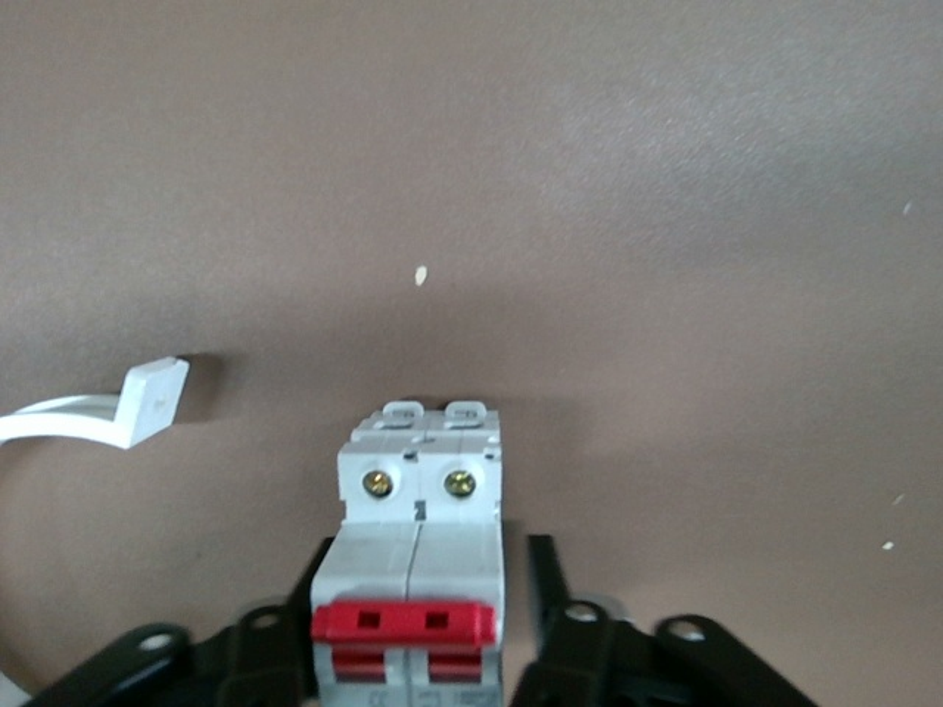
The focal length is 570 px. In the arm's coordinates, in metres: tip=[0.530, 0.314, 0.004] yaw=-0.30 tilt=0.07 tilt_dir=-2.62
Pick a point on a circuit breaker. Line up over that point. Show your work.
Circuit breaker: at (417, 553)
Where the gripper would land: (440, 549)
Offset right in the picture: about 0.001 m
Offset up in the picture: about 0.030 m
Picture right, in the arm's axes = (cos(yaw), sin(yaw)) = (cos(-0.30), sin(-0.30)) = (0.955, -0.296)
Picture up, in the arm's axes = (-sin(yaw), cos(yaw)) = (0.296, 0.955)
Move = offset right * picture right + offset up * picture up = 0.001 * (0.955, -0.296) + 0.030 * (0.296, 0.955) = (0.010, 0.028) m
Target = tip + move = (0.530, 0.314) + (0.010, 0.028) = (0.540, 0.342) m
Length of the move = sqrt(0.010^2 + 0.028^2) = 0.030 m
Lined up already (within 0.02 m)? 0.030 >= 0.02, so no
